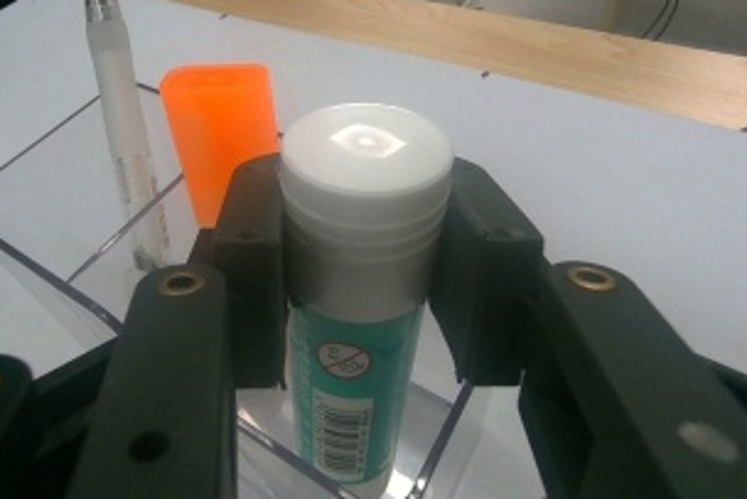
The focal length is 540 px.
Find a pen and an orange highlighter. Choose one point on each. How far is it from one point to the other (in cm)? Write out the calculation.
Pen: at (104, 25), depth: about 14.8 cm
Orange highlighter: at (217, 99), depth: about 11.6 cm
Gap in the image plane: about 4.6 cm
Depth gap = 14.8 - 11.6 = 3.2 cm
Straight-line distance = sqrt(gap in the image plane^2 + depth gap^2) = sqrt(4.6^2 + 3.2^2) = 5.6 cm
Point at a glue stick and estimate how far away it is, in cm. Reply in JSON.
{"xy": [355, 271], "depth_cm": 8.7}
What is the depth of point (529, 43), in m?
0.363
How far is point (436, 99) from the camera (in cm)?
30.1
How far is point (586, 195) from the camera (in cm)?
24.2
